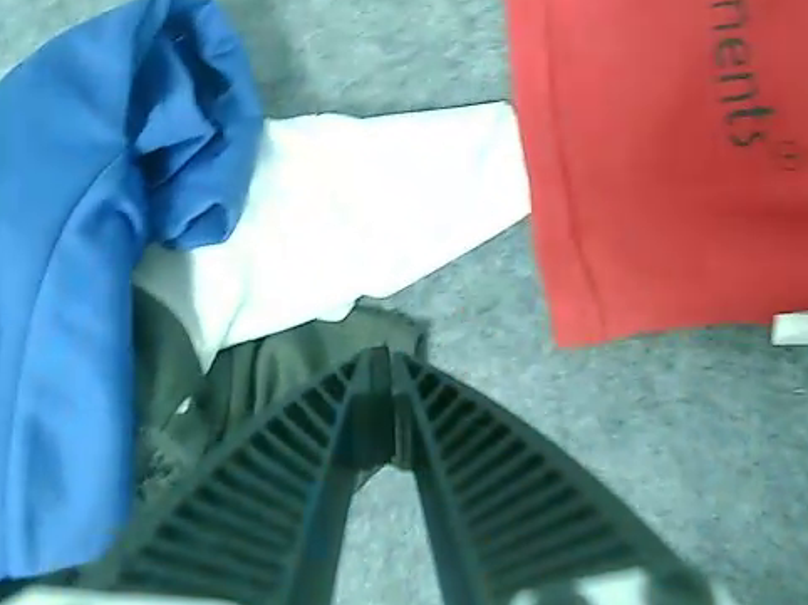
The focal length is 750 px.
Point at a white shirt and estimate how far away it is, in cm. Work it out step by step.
Location: (372, 208)
Edges: (146, 290), (516, 123)
Apparent size = sqrt((516 - 146)^2 + (290 - 123)^2) = 406 px
Real size: about 15.3 cm
Depth = focal length * real size / apparent size = 750 * 15.3 / 406 = 28.3 cm
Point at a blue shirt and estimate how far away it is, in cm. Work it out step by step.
Location: (37, 274)
Edges: (82, 24), (82, 562)
Apparent size = 562 - 24 = 538 px
Real size: about 17.7 cm
Depth = focal length * real size / apparent size = 750 * 17.7 / 538 = 24.7 cm
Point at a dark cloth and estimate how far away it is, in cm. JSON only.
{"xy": [262, 359], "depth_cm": 28.8}
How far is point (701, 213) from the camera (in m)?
0.28
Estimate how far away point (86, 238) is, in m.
0.24
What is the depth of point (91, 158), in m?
0.25
